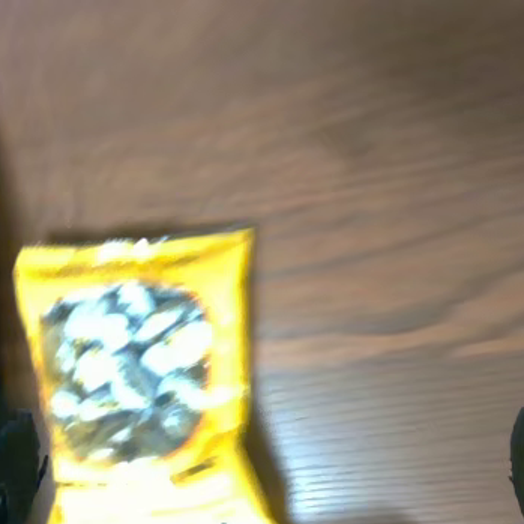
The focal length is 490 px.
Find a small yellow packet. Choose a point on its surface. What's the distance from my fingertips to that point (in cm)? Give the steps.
Where the fingertips would meet: pixel (266, 446), depth ≈ 9.5 cm
Small yellow packet: pixel (132, 305), depth ≈ 21.5 cm
Ahead = object depth - fingertip depth = 21.5 - 9.5 = 12.0 cm
Right of the fingertips ≈ -5.9 cm
Down from the fingertips ≈ -1.8 cm
Distance = sqrt(ahead^2 + right^2 + down^2) = sqrt(12.0^2 + (-5.9)^2 + (-1.8)^2) = 13.5 cm
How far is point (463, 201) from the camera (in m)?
0.219
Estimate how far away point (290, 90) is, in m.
0.228
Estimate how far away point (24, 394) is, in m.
0.253
